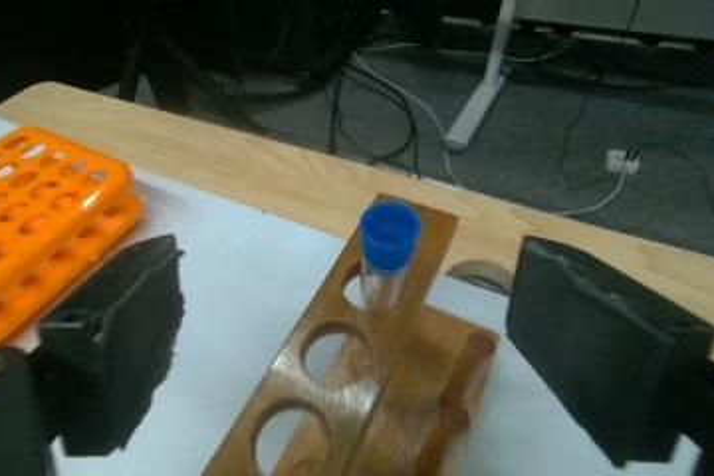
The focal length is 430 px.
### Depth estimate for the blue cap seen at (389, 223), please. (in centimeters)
The depth is 12.1 cm.

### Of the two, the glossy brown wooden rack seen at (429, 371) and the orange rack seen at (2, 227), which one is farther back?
Farther: the orange rack

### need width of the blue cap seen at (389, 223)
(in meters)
Maybe 0.015 m.

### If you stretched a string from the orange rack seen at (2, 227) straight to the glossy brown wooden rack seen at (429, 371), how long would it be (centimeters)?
It's about 24.9 cm.

